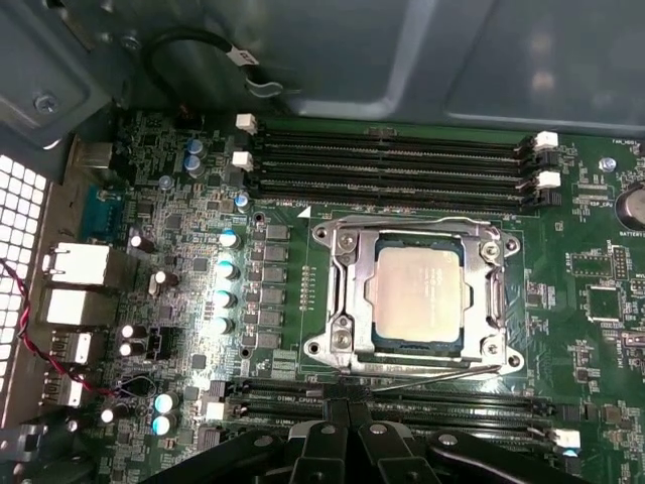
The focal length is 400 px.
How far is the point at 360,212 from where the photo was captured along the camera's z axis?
0.202 m

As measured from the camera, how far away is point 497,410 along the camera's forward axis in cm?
17.9

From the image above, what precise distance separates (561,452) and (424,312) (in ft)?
0.263

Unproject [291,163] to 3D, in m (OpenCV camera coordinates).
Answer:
(-0.016, -0.043, 0.206)

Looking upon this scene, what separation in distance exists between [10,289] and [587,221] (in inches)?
10.24

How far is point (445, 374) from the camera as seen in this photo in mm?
184

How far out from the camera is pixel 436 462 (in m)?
0.107

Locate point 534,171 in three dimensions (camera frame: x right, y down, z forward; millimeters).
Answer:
(104, -37, 194)

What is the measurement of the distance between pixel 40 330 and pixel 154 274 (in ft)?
0.167

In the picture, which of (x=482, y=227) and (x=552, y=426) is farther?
(x=482, y=227)

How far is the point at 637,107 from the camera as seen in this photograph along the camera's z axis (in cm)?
18.7

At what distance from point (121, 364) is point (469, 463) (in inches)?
6.25

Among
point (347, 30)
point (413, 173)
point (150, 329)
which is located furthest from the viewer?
point (413, 173)

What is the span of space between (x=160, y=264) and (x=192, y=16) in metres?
0.112

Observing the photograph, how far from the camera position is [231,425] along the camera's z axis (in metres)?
0.173

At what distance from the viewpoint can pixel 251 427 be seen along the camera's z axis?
6.93 inches

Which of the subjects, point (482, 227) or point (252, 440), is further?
point (482, 227)

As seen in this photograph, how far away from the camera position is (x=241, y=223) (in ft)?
0.660

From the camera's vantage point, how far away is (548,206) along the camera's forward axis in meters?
0.186

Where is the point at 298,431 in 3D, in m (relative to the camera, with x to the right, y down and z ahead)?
(-0.007, 0.054, 0.116)

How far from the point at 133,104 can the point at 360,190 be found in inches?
5.04

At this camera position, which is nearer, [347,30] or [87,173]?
[347,30]

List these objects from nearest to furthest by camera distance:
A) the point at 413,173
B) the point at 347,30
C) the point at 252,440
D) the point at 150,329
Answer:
the point at 252,440 < the point at 347,30 < the point at 150,329 < the point at 413,173
